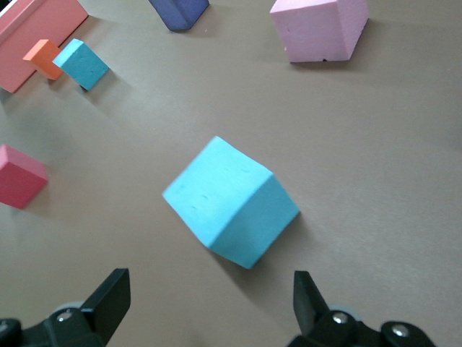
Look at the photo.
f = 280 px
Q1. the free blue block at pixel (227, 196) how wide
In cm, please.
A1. Probably around 6.0 centimeters.

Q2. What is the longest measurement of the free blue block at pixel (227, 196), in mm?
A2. Best guess, 85 millimeters.

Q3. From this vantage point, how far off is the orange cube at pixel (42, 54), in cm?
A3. Close to 62.2 centimeters.

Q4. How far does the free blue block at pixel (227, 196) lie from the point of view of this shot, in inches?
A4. Approximately 7.0 inches.

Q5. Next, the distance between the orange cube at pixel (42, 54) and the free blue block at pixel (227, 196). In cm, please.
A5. About 67.7 centimeters, straight-line.

